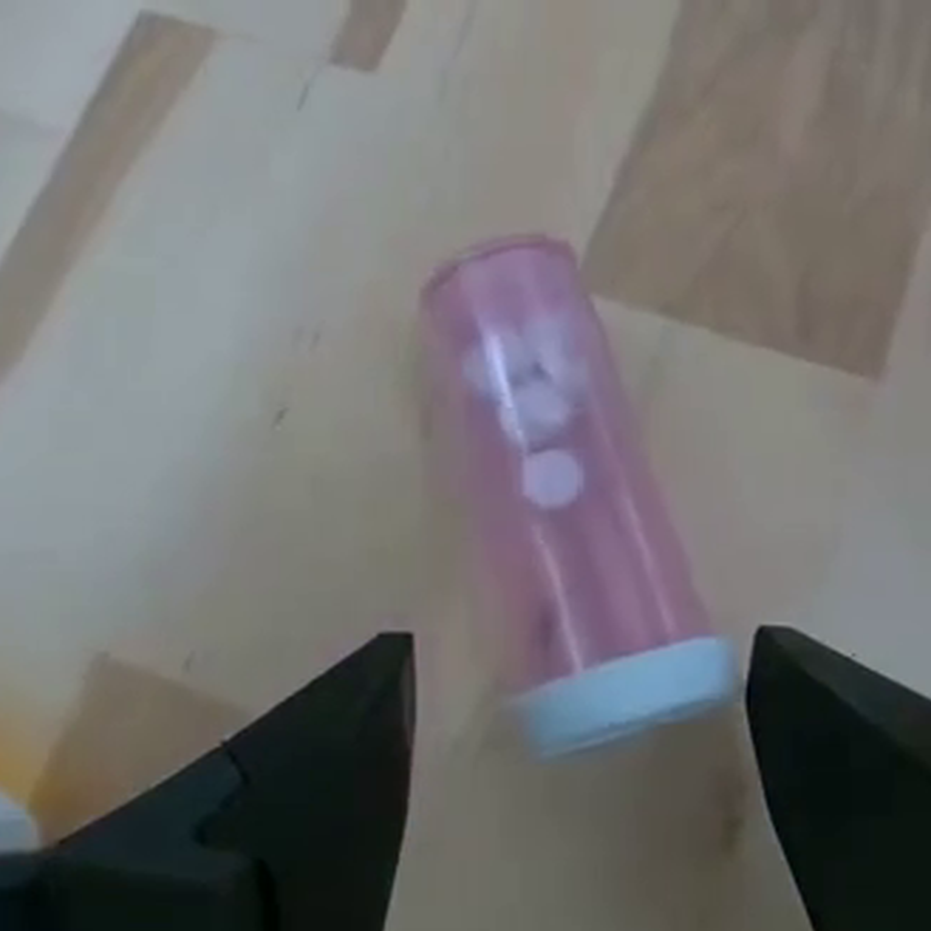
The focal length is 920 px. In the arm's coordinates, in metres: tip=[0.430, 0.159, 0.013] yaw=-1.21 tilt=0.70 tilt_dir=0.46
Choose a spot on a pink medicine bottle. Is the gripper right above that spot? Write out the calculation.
Pink medicine bottle: at (556, 539)
Where the gripper would land: (591, 675)
Error right in the image ≈ -0.004 m
Error up in the image ≈ 0.020 m
Image right, in the arm's axes = (cos(yaw), sin(yaw)) = (cos(-1.21), sin(-1.21)) = (0.353, -0.936)
Image up, in the arm's axes = (-sin(yaw), cos(yaw)) = (0.936, 0.353)
Move = error right × image right + error up × image up = -0.004 × (0.353, -0.936) + 0.020 × (0.936, 0.353) = (0.017, 0.011) m
New position = tip + move = (0.430, 0.159) + (0.017, 0.011) = (0.447, 0.170) m
Length of the move = √(0.017² + 0.011²) = 0.02025 m
Lined up (within 0.02 m)? 0.02025 ≥ 0.02, so no
